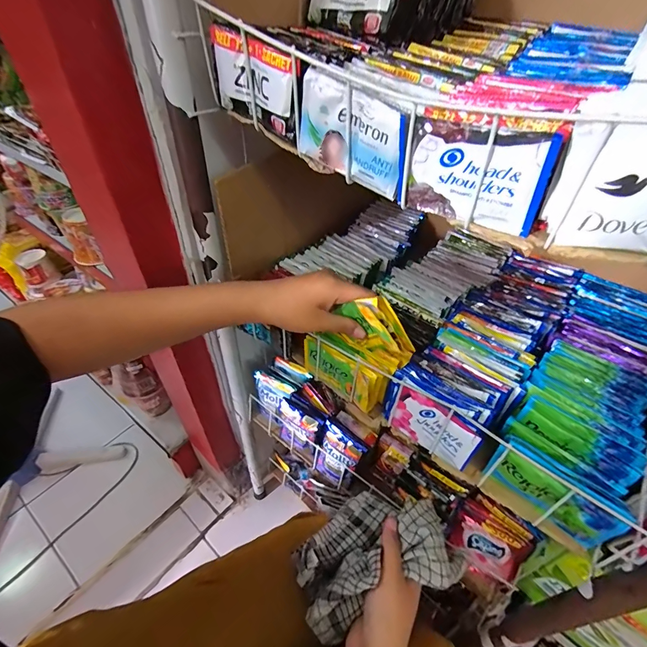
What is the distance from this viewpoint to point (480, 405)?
1.120 feet

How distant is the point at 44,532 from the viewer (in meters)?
0.86

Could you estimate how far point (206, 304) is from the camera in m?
0.34

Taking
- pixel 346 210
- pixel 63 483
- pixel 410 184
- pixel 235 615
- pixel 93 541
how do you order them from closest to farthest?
pixel 410 184 < pixel 235 615 < pixel 346 210 < pixel 93 541 < pixel 63 483

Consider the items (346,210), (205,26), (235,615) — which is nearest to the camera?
(205,26)

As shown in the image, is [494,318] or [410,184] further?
[494,318]

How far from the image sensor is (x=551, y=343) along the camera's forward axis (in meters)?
0.41

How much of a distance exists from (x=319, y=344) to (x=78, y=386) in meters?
1.11

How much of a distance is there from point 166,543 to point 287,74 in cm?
97.4

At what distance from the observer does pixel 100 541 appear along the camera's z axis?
0.84 m

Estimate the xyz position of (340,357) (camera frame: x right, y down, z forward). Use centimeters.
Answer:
(1.9, 3.7, 38.3)

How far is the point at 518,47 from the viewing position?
14.05 inches

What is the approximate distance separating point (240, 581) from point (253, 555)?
0.03 m

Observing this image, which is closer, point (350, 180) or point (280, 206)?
point (350, 180)

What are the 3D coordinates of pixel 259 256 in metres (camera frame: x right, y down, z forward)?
(-0.091, -0.095, 0.501)

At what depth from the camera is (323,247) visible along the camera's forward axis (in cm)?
53.0

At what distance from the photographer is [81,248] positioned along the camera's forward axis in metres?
0.90

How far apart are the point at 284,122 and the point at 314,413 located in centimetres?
41.6

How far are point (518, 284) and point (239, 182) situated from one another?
15.34 inches

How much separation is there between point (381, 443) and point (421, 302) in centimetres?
25.4

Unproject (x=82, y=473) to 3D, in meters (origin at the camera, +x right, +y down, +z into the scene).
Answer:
(-0.649, 0.404, 0.954)

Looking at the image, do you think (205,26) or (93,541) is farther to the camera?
(93,541)

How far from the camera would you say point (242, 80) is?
11.35 inches
